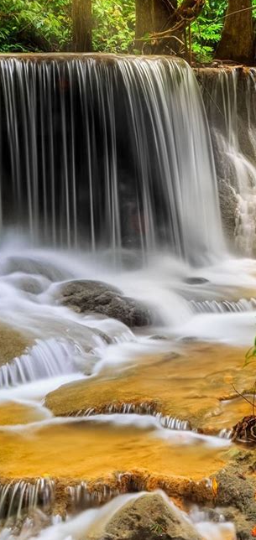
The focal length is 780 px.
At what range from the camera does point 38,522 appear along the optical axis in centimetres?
400

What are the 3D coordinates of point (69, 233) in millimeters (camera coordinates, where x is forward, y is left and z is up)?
(9923, 751, 468)

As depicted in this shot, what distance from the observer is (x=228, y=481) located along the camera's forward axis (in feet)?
13.2

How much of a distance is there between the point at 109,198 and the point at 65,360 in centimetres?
416

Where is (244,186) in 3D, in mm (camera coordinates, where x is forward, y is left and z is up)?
(11362, -1721, 1232)

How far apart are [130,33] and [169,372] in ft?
39.6

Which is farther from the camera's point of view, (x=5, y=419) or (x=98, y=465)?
(x=5, y=419)

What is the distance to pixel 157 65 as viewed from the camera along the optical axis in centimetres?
1034

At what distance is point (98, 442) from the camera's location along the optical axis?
4.72m

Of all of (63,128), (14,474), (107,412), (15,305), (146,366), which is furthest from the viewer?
(63,128)

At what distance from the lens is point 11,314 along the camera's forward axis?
7.29m

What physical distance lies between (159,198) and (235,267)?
1.47 metres

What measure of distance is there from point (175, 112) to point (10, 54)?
2.38m

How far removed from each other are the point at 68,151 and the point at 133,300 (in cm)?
296

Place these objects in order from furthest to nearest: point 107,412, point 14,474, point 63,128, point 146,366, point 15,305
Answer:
point 63,128 → point 15,305 → point 146,366 → point 107,412 → point 14,474

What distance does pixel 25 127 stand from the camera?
9722 millimetres

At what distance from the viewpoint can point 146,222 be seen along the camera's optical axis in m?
10.3

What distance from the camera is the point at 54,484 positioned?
4.12 metres

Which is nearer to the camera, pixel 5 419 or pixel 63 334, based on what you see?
pixel 5 419

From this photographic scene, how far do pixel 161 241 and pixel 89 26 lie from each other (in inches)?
158

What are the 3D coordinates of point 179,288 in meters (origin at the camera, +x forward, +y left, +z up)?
(8.70, -0.57, -0.20)

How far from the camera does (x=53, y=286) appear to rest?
8399 millimetres

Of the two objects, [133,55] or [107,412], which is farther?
[133,55]
